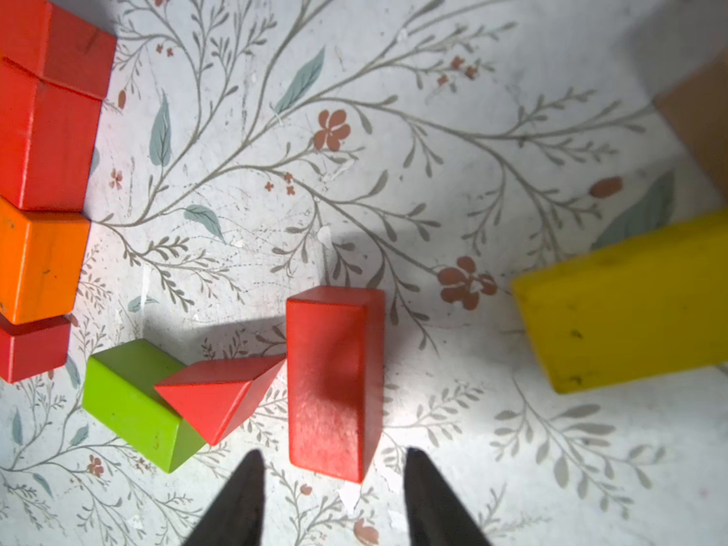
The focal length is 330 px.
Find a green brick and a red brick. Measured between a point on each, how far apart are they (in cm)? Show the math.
Green brick: at (131, 401), depth ≈ 15.0 cm
Red brick: at (332, 381), depth ≈ 11.1 cm
Offset across the image ≈ 9.5 cm
Depth offset = 15.0 - 11.1 = 3.9 cm
Distance = sqrt(offset across the image^2 + depth offset^2) = sqrt(9.5^2 + 3.9^2) = 10.3 cm
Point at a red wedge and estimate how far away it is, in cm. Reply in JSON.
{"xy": [216, 397], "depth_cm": 13.3}
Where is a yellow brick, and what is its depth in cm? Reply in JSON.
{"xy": [662, 290], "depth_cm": 8.0}
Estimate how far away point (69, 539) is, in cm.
24.3
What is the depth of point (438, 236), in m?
0.12
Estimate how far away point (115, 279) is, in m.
0.19
